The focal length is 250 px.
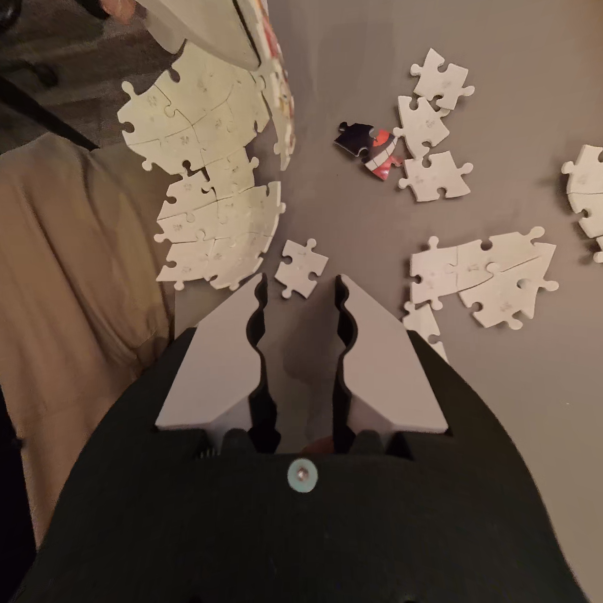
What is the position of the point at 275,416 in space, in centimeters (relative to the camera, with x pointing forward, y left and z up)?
(15.5, 1.6, -7.1)

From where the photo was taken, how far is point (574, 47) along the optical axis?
143mm

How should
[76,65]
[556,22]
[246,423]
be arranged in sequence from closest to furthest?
[246,423], [556,22], [76,65]

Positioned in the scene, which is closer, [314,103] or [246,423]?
[246,423]

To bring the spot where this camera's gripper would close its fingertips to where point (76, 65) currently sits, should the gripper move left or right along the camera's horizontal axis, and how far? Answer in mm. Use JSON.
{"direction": "left", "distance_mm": 939}

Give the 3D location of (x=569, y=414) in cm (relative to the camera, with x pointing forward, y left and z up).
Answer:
(13.2, -14.0, -5.9)

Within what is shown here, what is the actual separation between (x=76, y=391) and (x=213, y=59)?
0.260 metres

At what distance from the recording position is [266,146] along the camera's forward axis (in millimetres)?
166

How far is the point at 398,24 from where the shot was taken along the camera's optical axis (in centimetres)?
15.9

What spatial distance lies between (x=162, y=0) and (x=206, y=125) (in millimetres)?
57

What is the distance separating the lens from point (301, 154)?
0.537 feet

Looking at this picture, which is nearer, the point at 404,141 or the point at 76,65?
the point at 404,141

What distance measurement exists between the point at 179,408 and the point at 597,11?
285 mm

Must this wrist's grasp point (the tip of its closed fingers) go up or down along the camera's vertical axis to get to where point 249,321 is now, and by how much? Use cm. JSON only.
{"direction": "down", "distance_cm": 2.3}

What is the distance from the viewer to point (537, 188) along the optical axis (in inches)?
5.57

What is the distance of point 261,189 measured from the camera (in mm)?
153

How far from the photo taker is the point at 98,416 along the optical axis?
0.215 m

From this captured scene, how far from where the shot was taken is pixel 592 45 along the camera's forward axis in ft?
0.463

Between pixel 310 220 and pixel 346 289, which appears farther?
pixel 310 220

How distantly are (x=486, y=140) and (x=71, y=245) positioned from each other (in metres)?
0.317

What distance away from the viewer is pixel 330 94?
0.163m

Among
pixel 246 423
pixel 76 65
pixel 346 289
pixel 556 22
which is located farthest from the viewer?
pixel 76 65

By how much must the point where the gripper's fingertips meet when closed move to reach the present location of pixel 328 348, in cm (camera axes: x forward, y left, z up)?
(0.1, -1.5, -4.4)

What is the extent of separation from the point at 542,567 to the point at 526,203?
0.165 m

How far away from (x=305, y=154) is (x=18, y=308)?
0.849 ft

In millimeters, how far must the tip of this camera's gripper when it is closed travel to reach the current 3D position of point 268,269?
25

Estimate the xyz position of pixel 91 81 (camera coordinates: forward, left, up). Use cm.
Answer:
(104.0, 86.3, 90.3)
